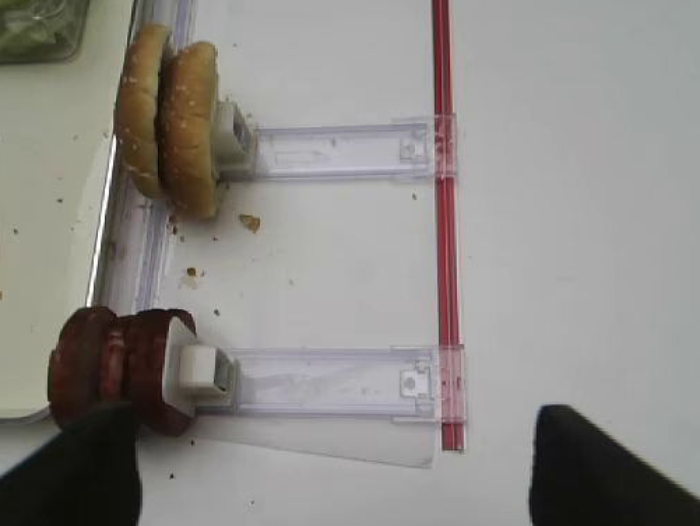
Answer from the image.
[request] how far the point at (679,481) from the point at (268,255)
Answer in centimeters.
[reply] 22.8 cm
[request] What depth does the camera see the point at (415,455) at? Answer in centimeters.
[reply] 32.8 cm
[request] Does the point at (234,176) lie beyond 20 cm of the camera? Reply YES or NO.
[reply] YES
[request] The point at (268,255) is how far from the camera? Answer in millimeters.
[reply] 374 mm
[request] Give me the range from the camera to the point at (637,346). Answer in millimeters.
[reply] 338 mm
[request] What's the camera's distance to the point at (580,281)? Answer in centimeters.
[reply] 35.3 cm
